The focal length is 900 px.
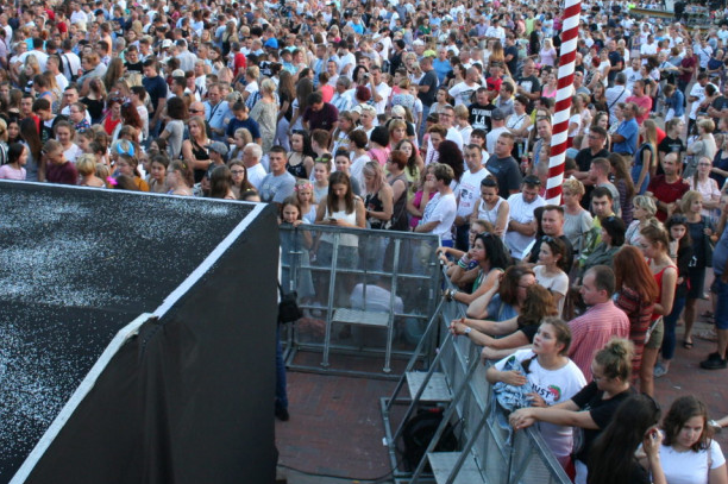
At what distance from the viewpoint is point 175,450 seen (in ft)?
12.7

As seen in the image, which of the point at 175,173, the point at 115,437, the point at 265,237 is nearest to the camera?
the point at 115,437

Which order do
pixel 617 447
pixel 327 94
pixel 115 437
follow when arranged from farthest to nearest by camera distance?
pixel 327 94 → pixel 617 447 → pixel 115 437

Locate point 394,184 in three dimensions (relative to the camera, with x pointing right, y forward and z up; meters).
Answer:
(0.28, 8.38, 0.54)

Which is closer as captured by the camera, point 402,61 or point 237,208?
point 237,208

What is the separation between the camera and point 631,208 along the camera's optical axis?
8322 mm

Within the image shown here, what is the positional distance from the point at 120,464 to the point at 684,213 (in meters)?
5.26

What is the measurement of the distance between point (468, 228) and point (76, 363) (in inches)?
205

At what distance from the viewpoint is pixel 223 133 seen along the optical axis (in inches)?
401

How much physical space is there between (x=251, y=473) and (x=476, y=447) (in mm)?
1311

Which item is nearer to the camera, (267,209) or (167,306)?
(167,306)

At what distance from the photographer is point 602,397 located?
445 cm

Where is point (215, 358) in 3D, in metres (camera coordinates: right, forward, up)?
(-0.71, 4.36, -0.55)

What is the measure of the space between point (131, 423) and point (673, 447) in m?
2.55

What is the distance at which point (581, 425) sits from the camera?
14.4 feet

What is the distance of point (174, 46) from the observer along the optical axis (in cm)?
1408

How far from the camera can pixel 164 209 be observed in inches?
197

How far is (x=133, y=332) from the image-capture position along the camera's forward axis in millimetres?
3385

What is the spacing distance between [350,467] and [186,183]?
2.71m

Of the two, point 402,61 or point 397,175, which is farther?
point 402,61

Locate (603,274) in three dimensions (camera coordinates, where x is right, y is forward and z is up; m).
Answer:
(1.43, 5.36, -0.19)

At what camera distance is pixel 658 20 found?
31.0 meters

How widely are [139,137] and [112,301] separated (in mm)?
5637
